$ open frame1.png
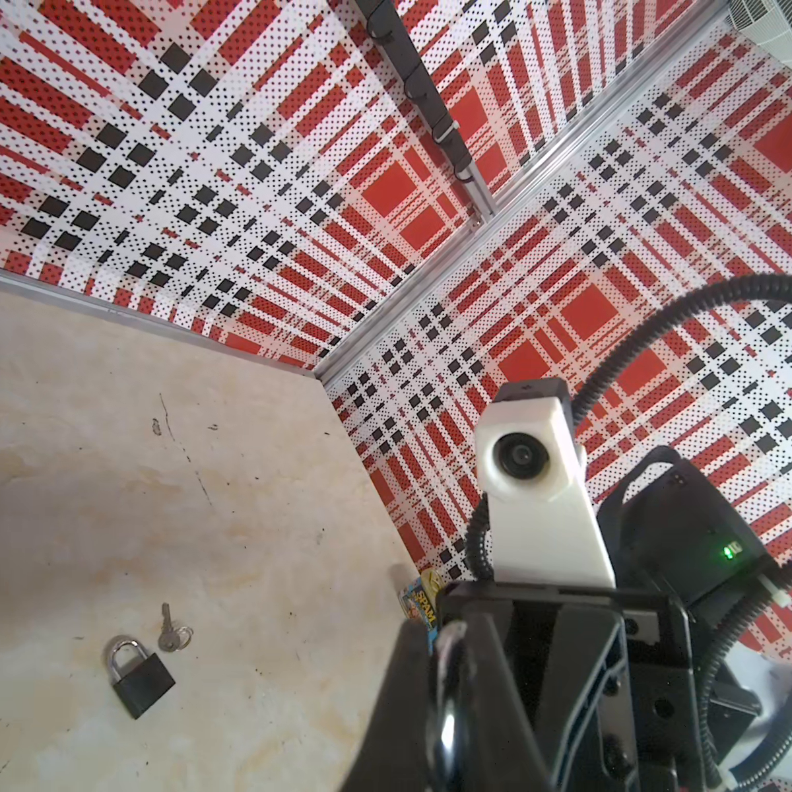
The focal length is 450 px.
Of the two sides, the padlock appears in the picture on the left.
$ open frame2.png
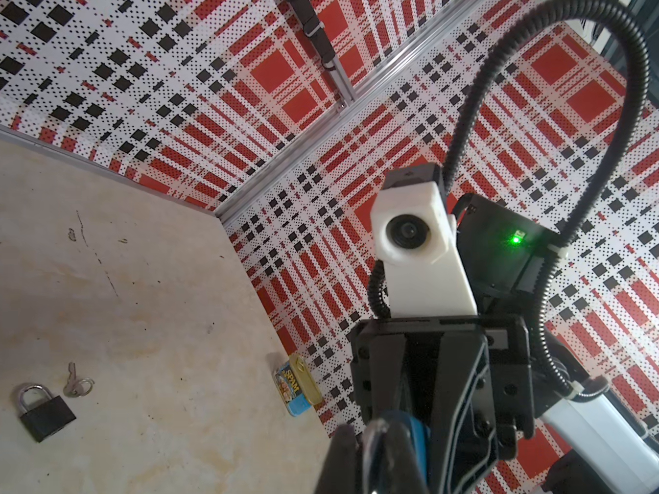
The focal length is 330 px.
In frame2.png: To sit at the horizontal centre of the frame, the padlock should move right.
